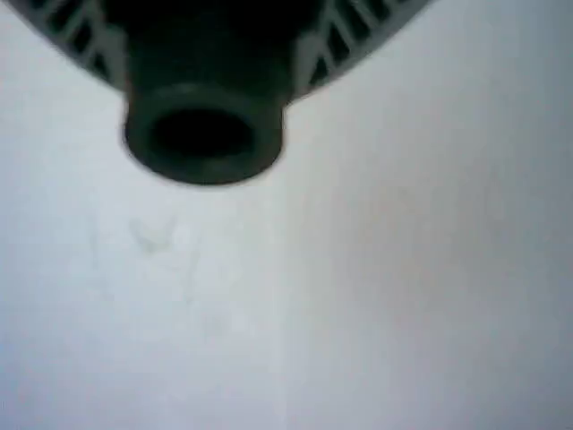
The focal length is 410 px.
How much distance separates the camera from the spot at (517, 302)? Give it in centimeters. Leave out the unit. 23.4
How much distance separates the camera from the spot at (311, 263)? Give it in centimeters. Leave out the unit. 24.2
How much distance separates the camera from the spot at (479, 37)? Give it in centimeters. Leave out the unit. 25.2
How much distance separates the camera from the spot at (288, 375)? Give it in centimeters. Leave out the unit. 23.5
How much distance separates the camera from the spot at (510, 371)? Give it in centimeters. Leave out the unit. 22.9
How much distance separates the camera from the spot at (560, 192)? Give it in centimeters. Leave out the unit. 24.0
